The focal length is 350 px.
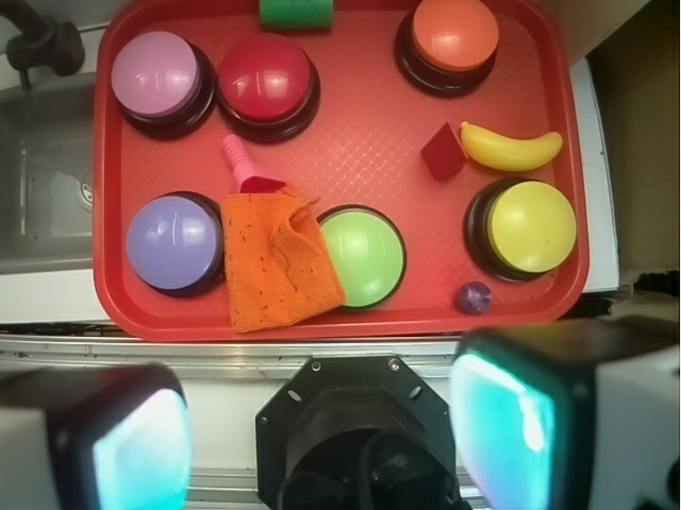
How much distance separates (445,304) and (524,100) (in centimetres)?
20.7

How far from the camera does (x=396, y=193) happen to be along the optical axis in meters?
0.308

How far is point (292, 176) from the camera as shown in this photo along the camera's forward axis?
30.7 cm

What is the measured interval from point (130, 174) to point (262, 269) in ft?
0.510

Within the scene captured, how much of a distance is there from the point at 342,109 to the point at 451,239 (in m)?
0.150

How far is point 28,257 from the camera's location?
0.307m

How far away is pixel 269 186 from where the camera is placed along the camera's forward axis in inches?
11.45

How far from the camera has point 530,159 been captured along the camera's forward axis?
29.5 centimetres

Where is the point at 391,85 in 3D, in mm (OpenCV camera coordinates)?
(61, -158, 312)

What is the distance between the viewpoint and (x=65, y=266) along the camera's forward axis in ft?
1.004

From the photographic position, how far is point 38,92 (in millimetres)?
313

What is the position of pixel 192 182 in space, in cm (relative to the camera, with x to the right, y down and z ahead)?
(-11.5, -6.8, 30.5)

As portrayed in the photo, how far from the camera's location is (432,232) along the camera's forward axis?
0.307 metres

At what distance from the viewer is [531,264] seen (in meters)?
0.280

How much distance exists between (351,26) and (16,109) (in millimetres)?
336

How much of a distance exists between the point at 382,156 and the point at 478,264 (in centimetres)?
12.6

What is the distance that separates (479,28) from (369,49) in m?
0.095

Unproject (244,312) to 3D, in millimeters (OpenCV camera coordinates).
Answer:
(-60, 40, 266)
